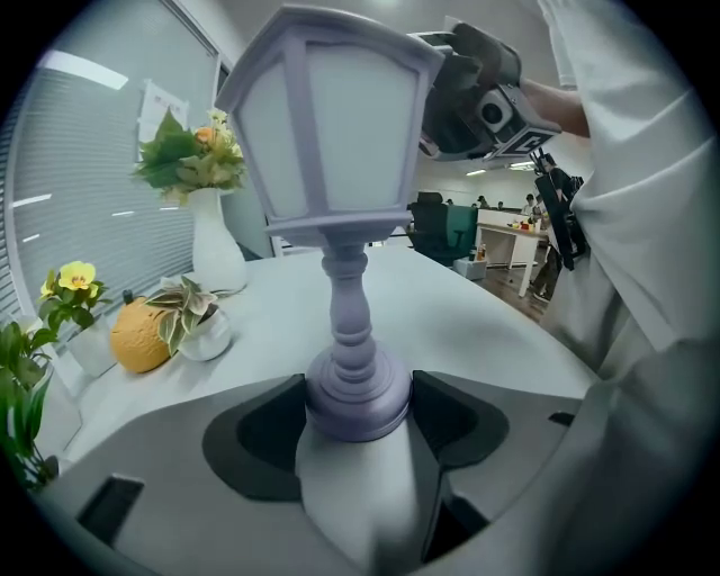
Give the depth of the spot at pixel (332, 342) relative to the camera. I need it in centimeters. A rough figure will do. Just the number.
16

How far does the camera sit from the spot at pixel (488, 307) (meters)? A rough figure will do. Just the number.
0.20

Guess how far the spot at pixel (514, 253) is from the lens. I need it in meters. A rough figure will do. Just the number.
2.29

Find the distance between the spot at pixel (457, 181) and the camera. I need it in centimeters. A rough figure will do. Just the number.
354

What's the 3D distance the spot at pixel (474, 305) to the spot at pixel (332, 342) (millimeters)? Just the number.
193

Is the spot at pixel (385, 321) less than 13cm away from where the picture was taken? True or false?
False.

